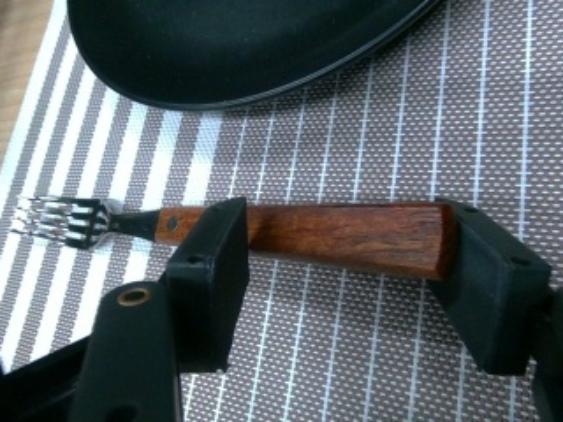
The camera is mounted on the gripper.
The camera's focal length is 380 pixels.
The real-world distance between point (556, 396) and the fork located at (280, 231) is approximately 67 millimeters.
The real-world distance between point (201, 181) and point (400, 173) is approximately 81 millimeters.
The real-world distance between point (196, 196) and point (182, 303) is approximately 94 millimeters.
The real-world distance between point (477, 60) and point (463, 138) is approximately 28 millimeters.
